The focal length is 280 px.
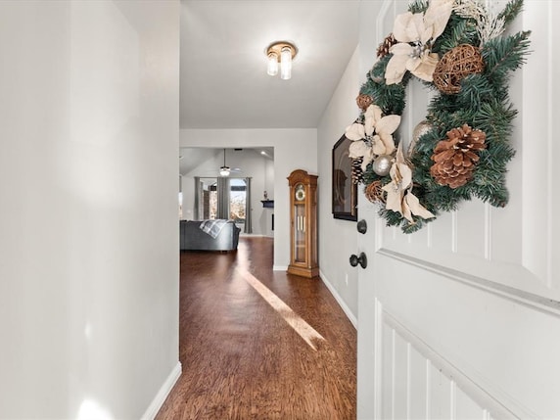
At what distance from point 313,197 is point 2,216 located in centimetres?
407

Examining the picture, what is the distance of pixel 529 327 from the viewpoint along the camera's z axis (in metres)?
0.49

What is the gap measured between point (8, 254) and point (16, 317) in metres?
0.16

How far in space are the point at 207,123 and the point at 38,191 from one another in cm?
413

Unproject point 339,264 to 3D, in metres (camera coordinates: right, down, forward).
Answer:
(0.68, 0.63, 3.25)

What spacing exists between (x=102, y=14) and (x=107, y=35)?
0.07 meters

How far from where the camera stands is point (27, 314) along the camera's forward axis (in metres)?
0.70

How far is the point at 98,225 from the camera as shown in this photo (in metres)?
0.99

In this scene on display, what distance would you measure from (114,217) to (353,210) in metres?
2.01

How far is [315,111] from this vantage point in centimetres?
403

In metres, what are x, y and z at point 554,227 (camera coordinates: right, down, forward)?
(0.43, 0.03, 0.45)

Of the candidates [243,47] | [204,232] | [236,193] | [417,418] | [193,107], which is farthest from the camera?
[236,193]

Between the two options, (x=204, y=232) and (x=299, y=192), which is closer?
(x=299, y=192)

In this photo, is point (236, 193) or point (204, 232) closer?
point (204, 232)

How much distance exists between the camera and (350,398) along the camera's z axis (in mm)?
1595

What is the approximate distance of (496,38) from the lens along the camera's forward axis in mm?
527

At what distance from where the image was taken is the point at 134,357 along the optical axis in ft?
4.02

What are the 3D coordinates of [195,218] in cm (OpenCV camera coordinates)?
(-322, 33, 1048)

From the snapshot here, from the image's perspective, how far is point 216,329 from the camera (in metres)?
2.41

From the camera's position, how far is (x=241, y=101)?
3.68m

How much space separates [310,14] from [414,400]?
2.33 metres

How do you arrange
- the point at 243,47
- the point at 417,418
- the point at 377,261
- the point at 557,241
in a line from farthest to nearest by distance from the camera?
the point at 243,47, the point at 377,261, the point at 417,418, the point at 557,241

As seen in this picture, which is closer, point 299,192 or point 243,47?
point 243,47
